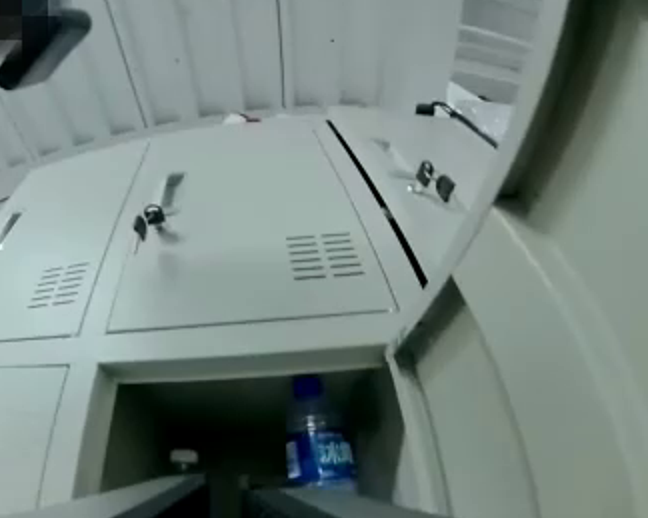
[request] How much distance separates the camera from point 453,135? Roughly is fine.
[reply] roughly 0.55 metres
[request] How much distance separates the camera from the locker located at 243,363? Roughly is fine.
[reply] roughly 0.22 metres
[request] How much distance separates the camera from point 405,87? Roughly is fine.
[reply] roughly 1.38 metres
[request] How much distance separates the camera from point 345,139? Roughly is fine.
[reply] roughly 0.48 metres
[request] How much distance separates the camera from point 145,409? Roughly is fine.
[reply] roughly 0.28 metres
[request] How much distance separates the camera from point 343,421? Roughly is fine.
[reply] roughly 0.27 metres
